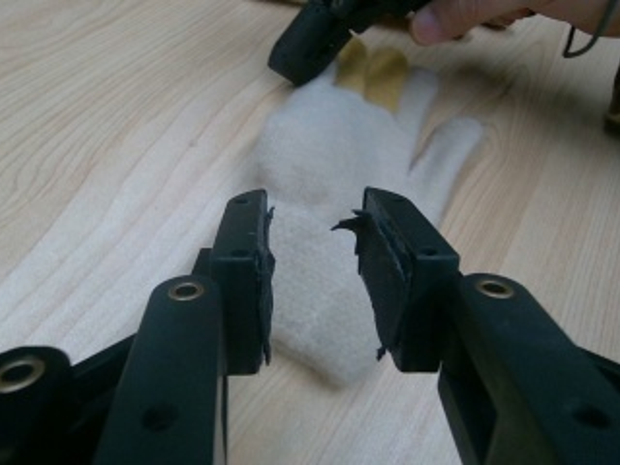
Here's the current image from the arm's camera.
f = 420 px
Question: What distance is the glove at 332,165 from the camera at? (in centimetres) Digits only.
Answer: 18

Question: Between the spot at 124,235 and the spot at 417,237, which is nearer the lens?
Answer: spot at 417,237

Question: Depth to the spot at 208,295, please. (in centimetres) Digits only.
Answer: 7

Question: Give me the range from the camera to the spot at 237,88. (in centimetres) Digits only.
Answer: 23

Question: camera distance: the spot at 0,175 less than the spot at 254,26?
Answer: Yes

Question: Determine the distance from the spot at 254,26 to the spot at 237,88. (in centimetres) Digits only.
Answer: 6

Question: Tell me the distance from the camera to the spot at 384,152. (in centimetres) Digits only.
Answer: 21

